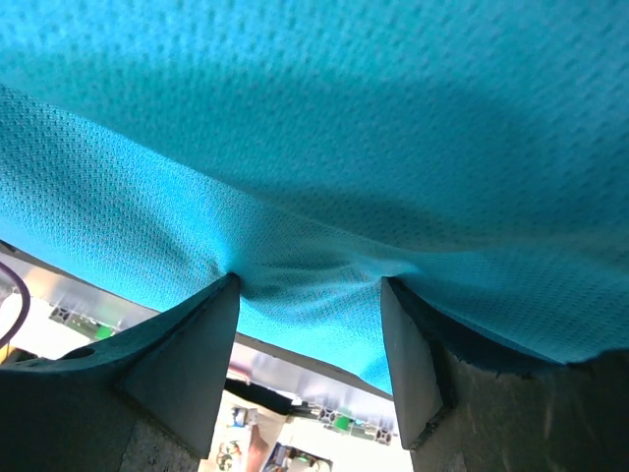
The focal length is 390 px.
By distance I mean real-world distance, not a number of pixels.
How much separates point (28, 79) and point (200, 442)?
3.76 inches

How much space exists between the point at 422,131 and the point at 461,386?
0.154ft

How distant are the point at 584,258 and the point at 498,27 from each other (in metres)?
0.060

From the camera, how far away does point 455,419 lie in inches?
2.54

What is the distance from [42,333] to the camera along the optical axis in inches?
30.54

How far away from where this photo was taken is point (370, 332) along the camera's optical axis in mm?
158

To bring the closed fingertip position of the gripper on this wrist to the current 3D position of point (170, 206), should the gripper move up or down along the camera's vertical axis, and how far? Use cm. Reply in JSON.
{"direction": "up", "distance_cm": 2.7}

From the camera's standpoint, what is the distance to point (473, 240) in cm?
9.0

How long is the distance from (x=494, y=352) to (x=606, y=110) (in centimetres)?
4.7

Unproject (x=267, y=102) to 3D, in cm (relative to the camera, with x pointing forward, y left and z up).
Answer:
(7.7, 1.1, 2.6)

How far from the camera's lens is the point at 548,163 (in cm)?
7.3

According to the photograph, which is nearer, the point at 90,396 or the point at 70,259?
the point at 90,396

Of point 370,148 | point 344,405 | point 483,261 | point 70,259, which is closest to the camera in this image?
point 370,148

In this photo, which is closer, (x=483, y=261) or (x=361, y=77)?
(x=361, y=77)

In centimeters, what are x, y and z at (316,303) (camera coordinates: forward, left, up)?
(14.8, 0.2, -2.6)

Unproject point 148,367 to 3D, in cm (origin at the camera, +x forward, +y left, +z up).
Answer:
(7.3, 3.3, -2.5)

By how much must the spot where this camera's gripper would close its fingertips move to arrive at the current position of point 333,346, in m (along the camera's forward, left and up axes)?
(0.023, -0.010, -0.032)

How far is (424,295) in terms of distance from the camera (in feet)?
0.423

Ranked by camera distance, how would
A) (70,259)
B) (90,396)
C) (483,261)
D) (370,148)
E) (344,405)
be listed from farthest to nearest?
(344,405)
(70,259)
(483,261)
(370,148)
(90,396)

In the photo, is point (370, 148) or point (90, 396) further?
point (370, 148)

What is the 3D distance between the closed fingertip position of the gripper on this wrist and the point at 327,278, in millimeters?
14

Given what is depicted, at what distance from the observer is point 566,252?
0.091 meters

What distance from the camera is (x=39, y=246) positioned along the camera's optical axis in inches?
5.54

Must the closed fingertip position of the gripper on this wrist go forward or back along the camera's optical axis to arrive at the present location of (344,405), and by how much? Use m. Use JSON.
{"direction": "forward", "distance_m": 0.432}

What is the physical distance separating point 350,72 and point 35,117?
91mm

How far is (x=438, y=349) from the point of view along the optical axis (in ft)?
0.257

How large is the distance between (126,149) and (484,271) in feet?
0.361
